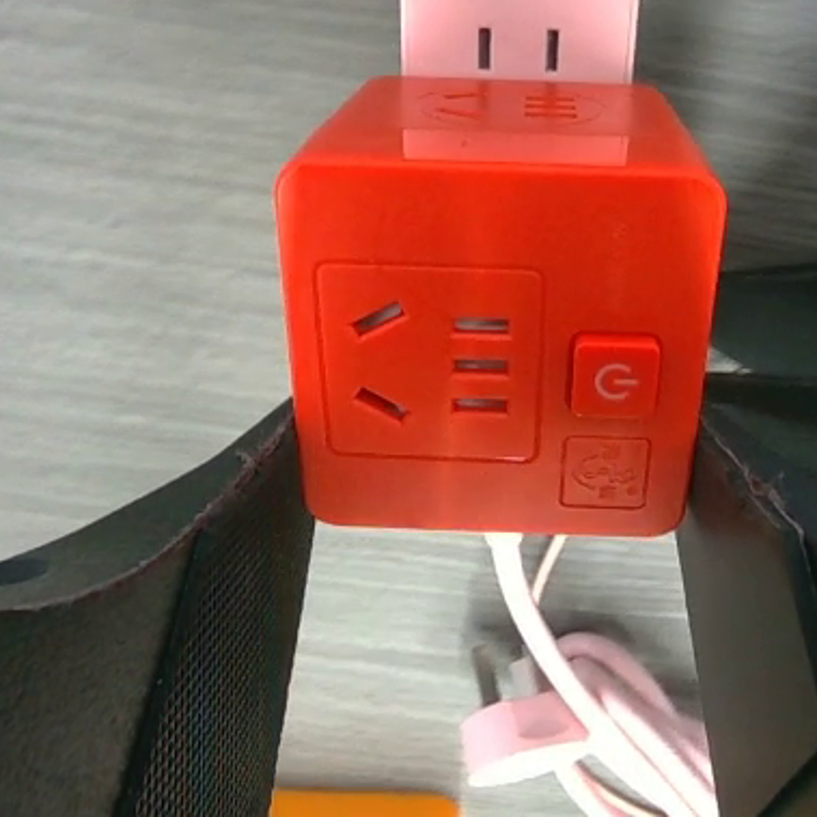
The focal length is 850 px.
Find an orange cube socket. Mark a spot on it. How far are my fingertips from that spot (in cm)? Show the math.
Where the fingertips would meet: pixel (504, 408), depth ≈ 14.9 cm
Orange cube socket: pixel (501, 244), depth ≈ 11.2 cm
Ahead = object depth - fingertip depth = 11.2 - 14.9 = -3.7 cm
Right of the fingertips ≈ 0.0 cm
Down from the fingertips ≈ -2.6 cm
Straight-line distance = sqrt(ahead^2 + right^2 + down^2) = sqrt((-3.7)^2 + 0.0^2 + (-2.6)^2) = 4.5 cm
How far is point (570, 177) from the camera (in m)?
0.108
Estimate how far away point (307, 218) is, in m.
0.111
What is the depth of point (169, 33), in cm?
19.4
